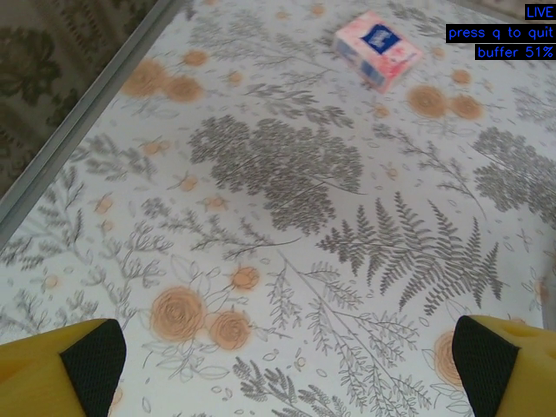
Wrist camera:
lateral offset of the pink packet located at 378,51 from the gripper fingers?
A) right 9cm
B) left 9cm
A
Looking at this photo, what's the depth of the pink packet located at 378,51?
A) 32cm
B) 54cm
A
